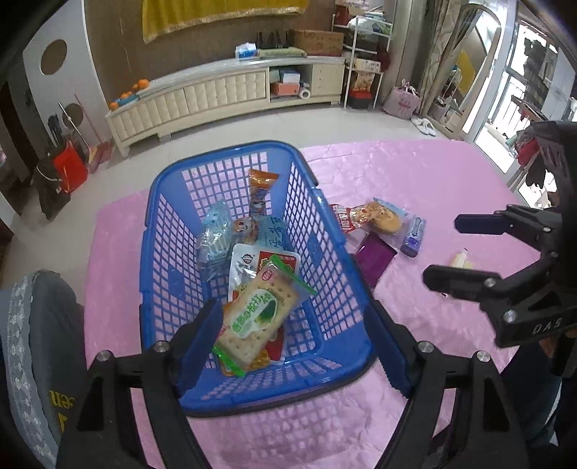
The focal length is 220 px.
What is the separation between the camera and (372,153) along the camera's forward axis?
0.421m

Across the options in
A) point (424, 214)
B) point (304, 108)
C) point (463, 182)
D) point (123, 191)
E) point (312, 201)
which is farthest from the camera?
point (304, 108)

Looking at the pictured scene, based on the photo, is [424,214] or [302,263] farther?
[424,214]

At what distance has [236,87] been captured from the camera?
112.9cm

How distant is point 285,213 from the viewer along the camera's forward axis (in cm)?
29.1

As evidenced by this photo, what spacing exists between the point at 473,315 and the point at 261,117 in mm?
1528

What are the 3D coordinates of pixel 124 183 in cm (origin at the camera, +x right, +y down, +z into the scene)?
(-99.3, -35.0, 100.9)

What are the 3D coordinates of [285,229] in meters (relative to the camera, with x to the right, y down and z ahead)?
(-0.007, -0.015, 0.279)

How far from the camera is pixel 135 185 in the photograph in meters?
0.995

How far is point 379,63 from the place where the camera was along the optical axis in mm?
1142

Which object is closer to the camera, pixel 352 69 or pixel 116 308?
pixel 116 308

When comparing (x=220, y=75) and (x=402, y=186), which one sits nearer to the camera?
(x=402, y=186)

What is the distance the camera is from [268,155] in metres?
0.249

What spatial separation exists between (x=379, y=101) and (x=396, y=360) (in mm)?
2001

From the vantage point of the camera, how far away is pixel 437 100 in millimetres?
1491

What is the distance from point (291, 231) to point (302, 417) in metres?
0.219

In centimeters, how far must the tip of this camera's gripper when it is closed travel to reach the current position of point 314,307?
11.3

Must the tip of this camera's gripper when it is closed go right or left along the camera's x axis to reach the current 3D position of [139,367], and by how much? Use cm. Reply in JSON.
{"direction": "left", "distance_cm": 5.5}

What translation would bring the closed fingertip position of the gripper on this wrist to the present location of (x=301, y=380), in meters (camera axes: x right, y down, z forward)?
(0.006, 0.050, -0.014)

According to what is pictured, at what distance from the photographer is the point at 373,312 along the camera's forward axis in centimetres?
8.9

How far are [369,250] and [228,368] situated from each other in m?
0.225

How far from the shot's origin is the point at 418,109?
1.485 metres

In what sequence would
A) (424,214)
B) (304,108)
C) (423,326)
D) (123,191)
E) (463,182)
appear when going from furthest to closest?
(304,108) > (123,191) > (463,182) > (424,214) > (423,326)

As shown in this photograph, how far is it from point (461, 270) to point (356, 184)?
0.976 ft

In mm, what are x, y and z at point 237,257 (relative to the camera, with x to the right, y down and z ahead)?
(-61, 18, 243)

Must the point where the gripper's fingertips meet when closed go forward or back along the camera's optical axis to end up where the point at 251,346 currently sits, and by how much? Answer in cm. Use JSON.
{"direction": "forward", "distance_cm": 6.4}

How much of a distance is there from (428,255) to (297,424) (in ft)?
0.946
